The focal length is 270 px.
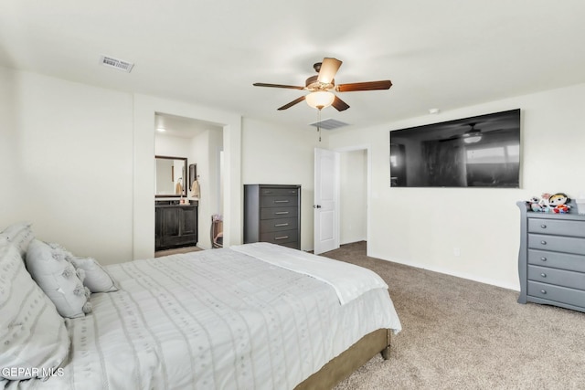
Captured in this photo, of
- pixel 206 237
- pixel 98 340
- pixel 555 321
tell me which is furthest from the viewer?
pixel 206 237

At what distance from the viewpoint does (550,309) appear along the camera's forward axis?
9.15 ft

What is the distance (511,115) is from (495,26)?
188 cm

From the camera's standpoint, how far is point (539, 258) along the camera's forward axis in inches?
113

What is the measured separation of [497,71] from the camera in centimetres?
262

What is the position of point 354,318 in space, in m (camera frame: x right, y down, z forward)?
(0.39, 0.79, 1.71)

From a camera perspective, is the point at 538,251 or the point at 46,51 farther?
the point at 538,251

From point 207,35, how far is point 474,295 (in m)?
3.87

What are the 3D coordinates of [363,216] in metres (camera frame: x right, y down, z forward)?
(1.76, 0.55, 6.64)

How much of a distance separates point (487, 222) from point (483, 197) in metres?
0.34

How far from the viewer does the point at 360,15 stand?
178 cm

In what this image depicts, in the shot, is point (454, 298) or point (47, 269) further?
point (454, 298)

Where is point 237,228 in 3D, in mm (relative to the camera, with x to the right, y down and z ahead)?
(-860, 526, 4148)

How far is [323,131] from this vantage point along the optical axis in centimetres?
536

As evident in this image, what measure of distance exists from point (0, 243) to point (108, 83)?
2257 mm

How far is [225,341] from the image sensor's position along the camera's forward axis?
1.17m

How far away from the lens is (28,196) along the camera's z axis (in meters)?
2.71

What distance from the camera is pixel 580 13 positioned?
1754mm

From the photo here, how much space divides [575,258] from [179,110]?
4751 millimetres

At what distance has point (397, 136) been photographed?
4453mm

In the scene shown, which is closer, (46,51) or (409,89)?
(46,51)

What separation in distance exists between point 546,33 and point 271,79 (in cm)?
225

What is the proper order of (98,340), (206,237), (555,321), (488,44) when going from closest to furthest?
(98,340), (488,44), (555,321), (206,237)
